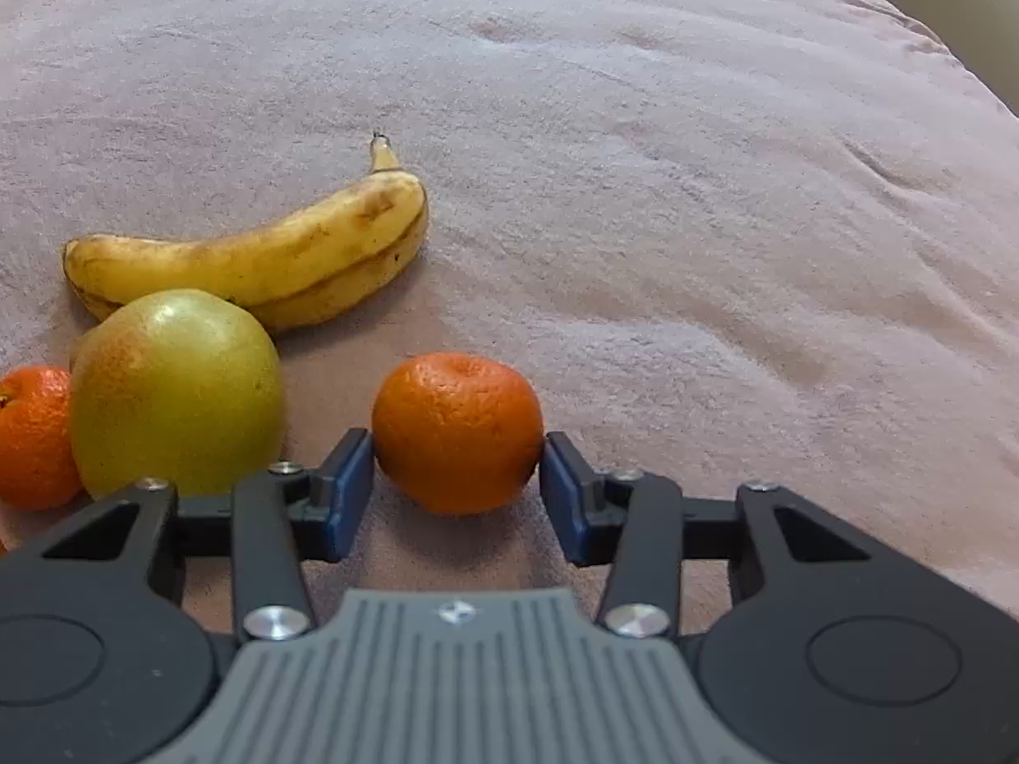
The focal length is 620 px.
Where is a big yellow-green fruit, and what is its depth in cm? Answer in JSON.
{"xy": [177, 393], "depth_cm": 13.8}
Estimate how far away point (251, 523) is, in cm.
8.0
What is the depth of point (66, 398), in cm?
15.9
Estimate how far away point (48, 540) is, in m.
0.065
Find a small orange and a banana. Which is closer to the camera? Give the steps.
Small orange: at (456, 422), depth ≈ 13.7 cm
Banana: at (309, 267), depth ≈ 19.7 cm
Depths: 13.7 < 19.7
Closer to the camera: small orange
